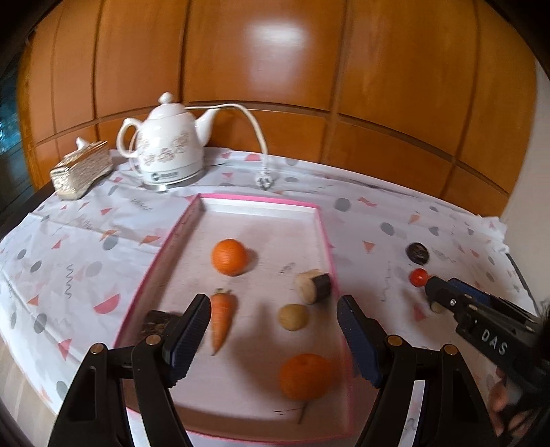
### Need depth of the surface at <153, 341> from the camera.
About 6.9cm from the camera.

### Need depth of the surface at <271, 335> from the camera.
About 17.9cm from the camera.

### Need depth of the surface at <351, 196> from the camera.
About 41.2cm from the camera.

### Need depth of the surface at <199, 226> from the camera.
About 29.0cm from the camera.

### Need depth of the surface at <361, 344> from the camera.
About 7.7cm from the camera.

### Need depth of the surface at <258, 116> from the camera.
About 43.6cm from the camera.

